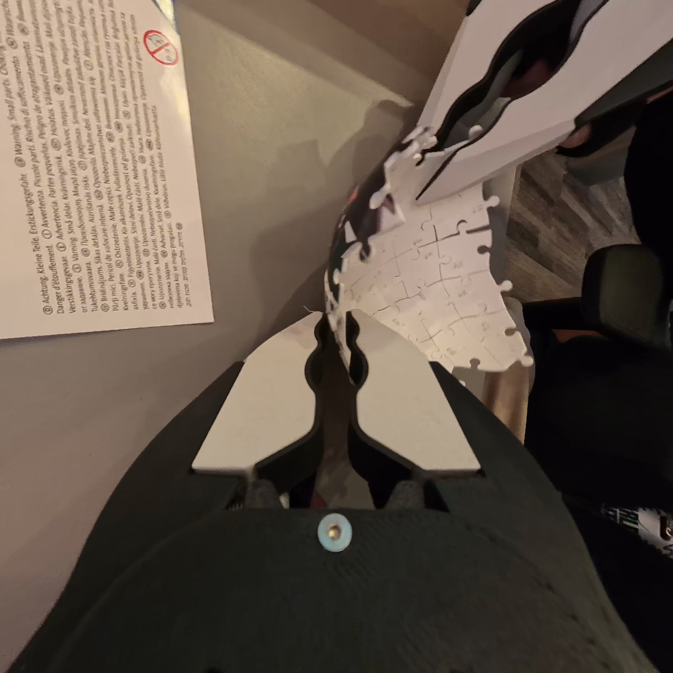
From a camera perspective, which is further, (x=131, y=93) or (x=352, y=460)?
(x=131, y=93)

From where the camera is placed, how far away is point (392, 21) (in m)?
0.174

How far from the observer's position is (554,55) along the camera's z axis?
13.6 centimetres

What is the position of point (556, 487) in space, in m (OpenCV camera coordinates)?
(0.187, 0.128, 0.240)

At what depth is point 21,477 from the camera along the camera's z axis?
0.323ft

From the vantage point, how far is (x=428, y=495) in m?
0.060

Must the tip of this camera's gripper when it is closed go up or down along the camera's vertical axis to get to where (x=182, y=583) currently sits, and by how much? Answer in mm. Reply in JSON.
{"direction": "down", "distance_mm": 48}

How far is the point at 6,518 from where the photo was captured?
0.097 m

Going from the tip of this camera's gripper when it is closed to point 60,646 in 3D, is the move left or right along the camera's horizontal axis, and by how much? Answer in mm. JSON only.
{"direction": "left", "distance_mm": 40}

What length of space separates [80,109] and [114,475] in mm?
137

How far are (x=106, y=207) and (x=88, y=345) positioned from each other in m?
0.053

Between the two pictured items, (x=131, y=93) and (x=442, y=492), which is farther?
(x=131, y=93)

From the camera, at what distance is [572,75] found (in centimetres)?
10.7

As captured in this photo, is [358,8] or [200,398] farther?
[358,8]

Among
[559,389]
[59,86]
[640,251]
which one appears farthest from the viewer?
[559,389]

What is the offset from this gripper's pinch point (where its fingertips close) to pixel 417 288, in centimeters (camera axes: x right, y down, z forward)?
(4.6, -1.7, 1.8)

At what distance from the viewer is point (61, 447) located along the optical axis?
4.09 inches

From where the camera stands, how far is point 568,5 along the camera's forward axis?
0.108m

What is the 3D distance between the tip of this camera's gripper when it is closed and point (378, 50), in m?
0.166

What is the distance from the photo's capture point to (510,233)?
1.532m

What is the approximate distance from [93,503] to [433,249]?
0.191 m

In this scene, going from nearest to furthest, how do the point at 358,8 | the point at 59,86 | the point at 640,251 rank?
the point at 59,86 < the point at 358,8 < the point at 640,251

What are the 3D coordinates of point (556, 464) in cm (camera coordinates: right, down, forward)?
(19.2, 11.1, 24.6)

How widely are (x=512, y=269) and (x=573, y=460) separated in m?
1.585

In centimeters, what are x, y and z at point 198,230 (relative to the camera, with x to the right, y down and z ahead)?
(-6.1, -4.7, 12.4)

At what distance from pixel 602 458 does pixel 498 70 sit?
0.277 m

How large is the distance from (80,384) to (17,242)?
0.052 meters
